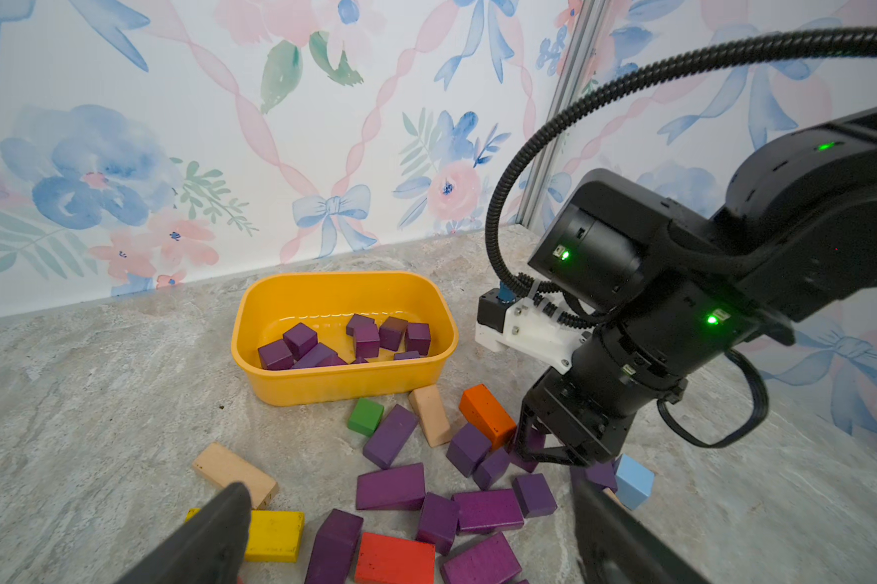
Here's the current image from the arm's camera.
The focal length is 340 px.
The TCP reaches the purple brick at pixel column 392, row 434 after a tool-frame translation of 2.2 centimeters left, 17.6 centimeters down and 18.4 centimeters forward.
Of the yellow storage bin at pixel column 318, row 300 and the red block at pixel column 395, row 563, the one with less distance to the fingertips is the red block.
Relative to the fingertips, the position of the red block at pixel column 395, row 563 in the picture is lower.
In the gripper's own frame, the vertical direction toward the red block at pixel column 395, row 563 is down.
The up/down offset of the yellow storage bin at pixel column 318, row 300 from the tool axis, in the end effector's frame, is 11.5 centimeters down.
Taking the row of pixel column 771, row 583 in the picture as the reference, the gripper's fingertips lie above it.
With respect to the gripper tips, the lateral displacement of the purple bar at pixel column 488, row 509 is 6.6 centimeters right.
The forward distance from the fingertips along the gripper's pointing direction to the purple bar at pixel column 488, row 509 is 12.6 centimeters.
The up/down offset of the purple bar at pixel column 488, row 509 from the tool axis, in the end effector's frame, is 19.9 centimeters down.
